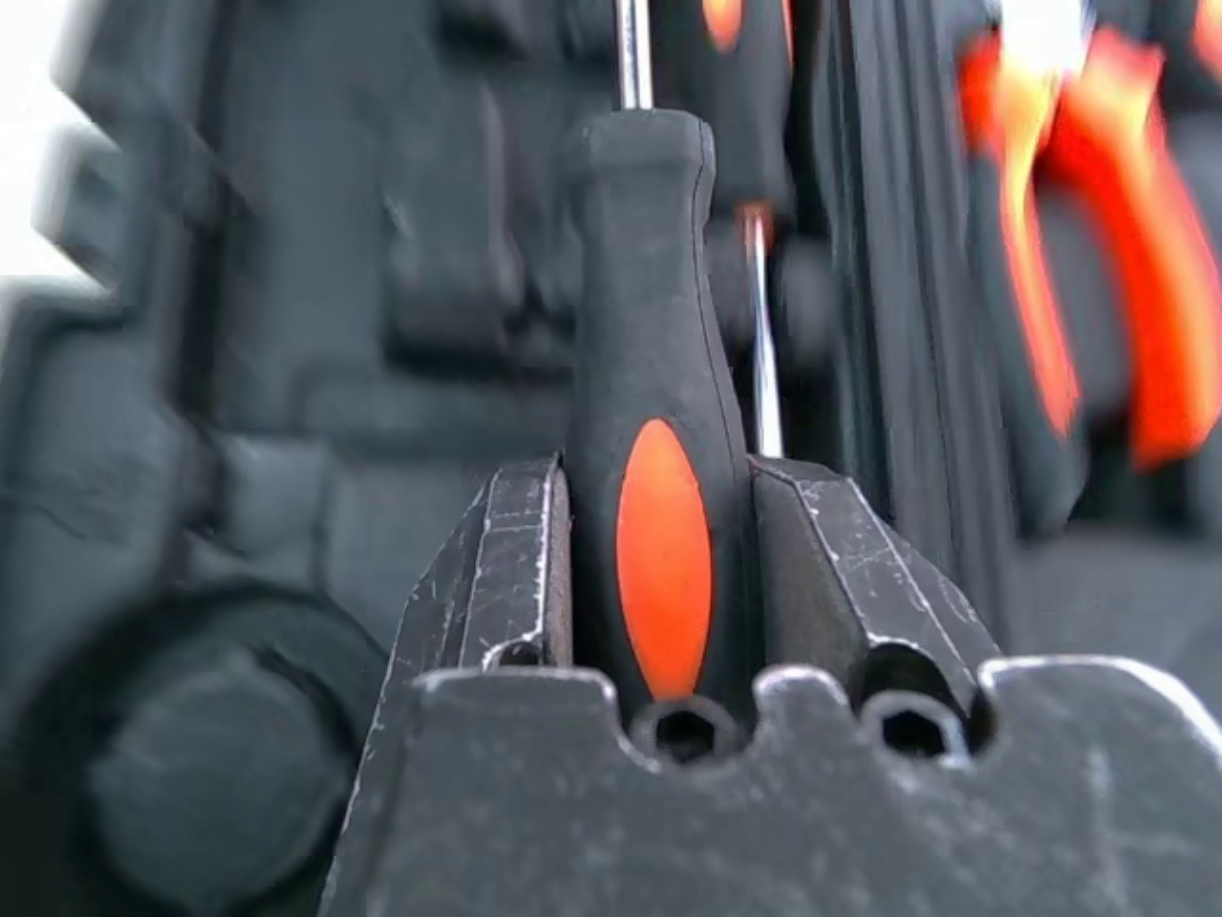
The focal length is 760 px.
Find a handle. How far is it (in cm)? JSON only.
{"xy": [655, 457], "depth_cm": 8.3}
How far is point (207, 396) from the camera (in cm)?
11.9
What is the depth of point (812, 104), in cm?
15.1
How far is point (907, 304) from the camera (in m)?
0.134
